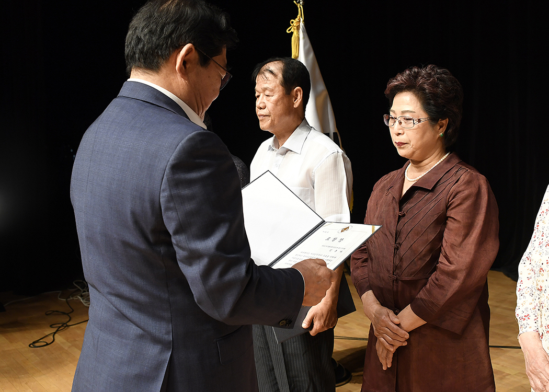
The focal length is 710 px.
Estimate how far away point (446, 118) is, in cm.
245.4
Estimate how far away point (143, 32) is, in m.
1.814
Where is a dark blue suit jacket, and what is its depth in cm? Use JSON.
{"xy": [167, 255], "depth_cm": 175.0}
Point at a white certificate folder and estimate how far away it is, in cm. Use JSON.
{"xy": [294, 227], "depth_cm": 218.7}
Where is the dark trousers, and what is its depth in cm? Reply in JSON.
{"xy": [294, 361], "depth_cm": 271.9}
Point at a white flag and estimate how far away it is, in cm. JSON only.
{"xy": [317, 91], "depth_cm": 359.3}
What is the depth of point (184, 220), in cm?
169.8
